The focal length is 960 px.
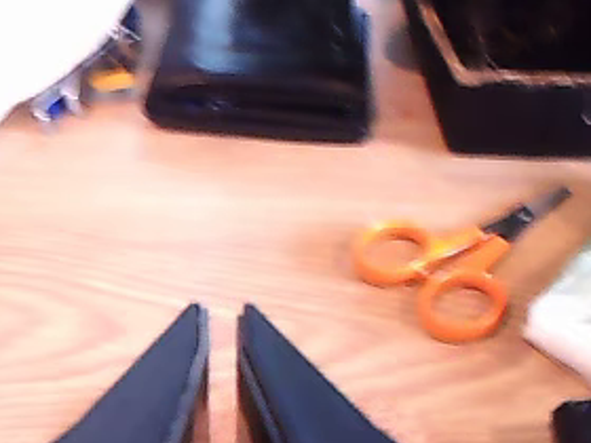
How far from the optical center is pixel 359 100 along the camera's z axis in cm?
39.5

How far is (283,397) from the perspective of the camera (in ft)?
0.338

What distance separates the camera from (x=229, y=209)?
366 millimetres

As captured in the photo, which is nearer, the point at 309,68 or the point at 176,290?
the point at 176,290

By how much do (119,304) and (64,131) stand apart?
0.100 m

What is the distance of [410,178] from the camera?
15.21 inches

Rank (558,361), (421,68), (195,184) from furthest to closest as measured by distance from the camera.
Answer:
(421,68) > (195,184) > (558,361)

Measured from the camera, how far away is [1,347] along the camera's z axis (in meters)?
0.311

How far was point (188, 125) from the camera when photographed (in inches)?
15.53

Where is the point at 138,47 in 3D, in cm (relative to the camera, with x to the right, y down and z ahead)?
(-7.2, -8.0, 43.0)

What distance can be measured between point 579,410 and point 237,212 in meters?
0.141

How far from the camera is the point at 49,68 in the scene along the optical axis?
1.279 ft

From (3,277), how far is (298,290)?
103 mm

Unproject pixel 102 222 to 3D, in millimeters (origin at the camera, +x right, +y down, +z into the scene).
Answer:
(-72, 1, 356)

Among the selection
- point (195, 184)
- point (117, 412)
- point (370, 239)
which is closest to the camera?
point (117, 412)

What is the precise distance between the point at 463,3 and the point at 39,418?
249mm

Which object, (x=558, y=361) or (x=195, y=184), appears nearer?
(x=558, y=361)

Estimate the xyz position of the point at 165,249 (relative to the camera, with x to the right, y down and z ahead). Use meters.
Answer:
(-0.047, 0.010, 0.347)

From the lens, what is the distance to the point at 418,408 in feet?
1.004

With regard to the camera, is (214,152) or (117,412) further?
(214,152)

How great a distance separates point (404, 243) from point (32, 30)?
0.178m

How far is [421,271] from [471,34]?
0.129m

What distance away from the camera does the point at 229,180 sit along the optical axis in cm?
37.8
